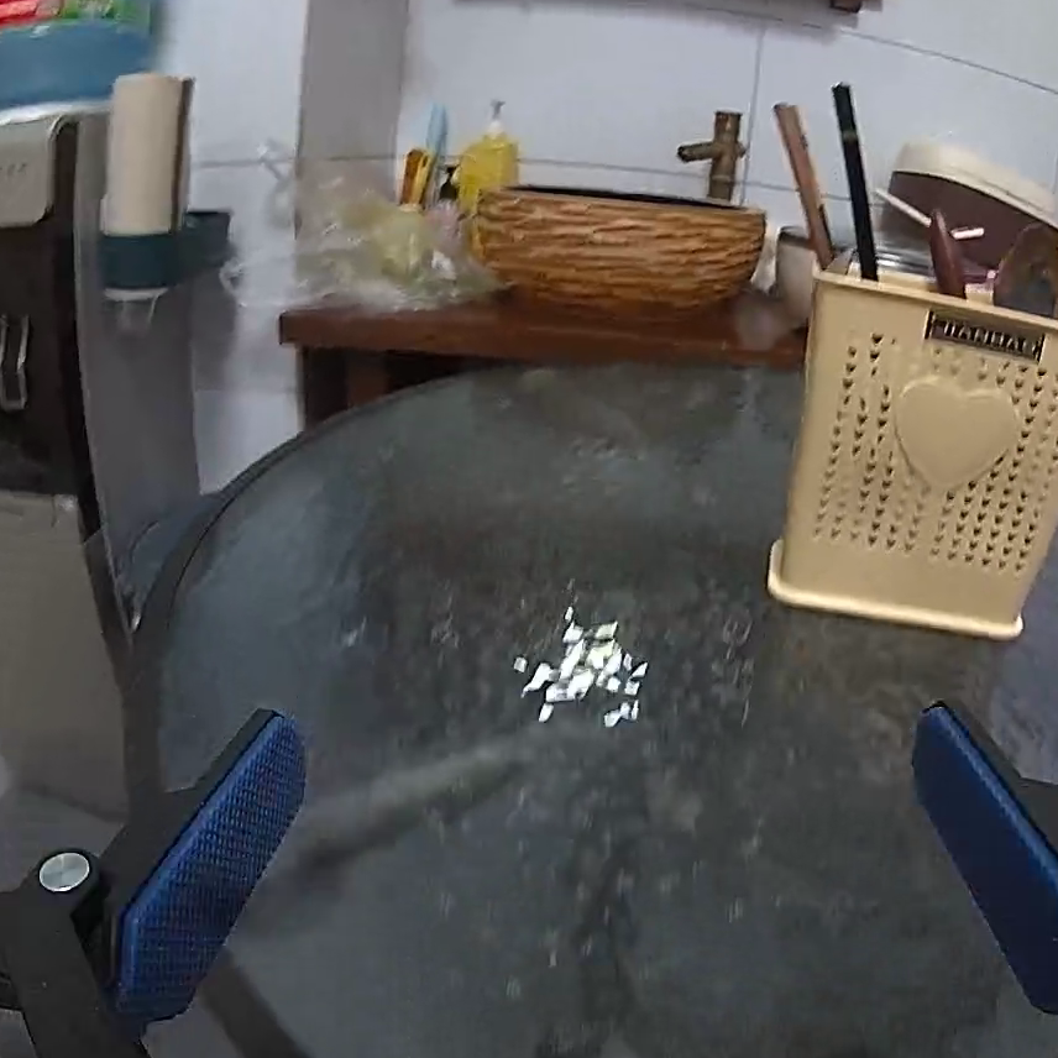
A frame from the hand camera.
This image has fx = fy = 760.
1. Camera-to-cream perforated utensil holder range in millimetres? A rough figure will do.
306
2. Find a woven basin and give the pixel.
(619, 247)
